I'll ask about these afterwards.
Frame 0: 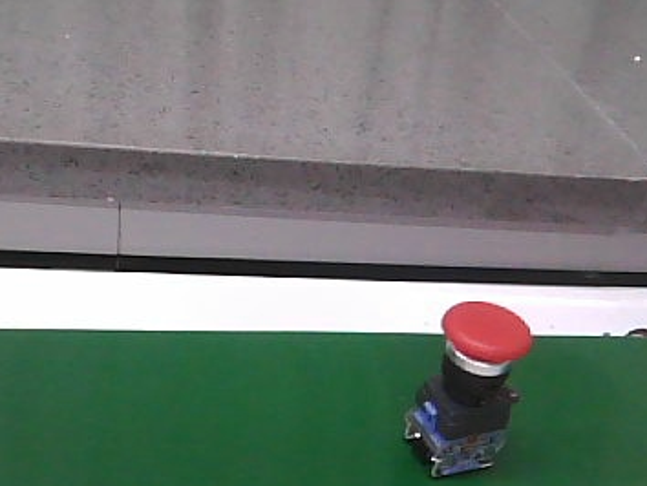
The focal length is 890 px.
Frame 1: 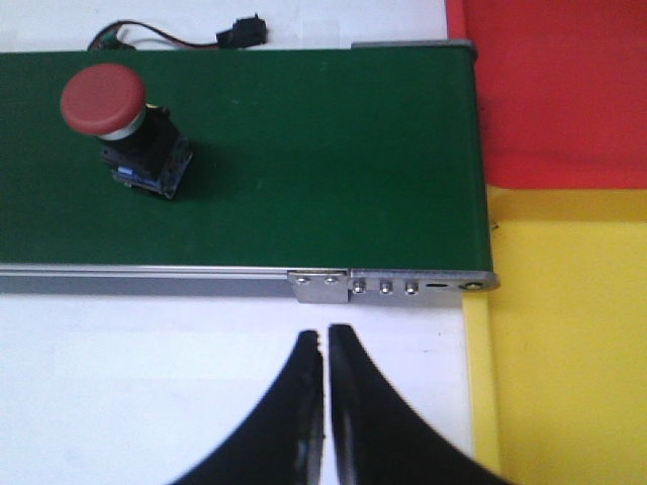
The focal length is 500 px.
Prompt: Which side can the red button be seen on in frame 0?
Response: right

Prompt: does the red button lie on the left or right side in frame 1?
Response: left

